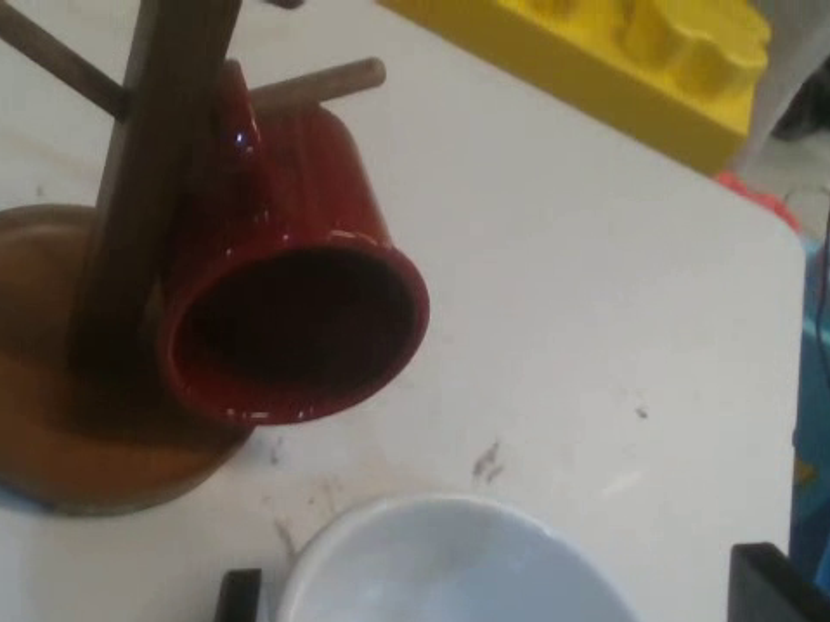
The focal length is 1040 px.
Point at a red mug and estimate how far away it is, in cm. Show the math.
Location: (297, 311)
Edge pixels: (252, 425), (347, 130)
Apparent size = sqrt((347 - 252)^2 + (425 - 130)^2) = 310 px
Real size: about 11.7 cm
Depth = focal length * real size / apparent size = 1040 * 11.7 / 310 = 39.3 cm
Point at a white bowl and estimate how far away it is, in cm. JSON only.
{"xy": [439, 619], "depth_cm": 39.9}
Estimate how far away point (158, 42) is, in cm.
30.8
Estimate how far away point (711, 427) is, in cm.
54.4
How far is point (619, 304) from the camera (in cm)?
57.9
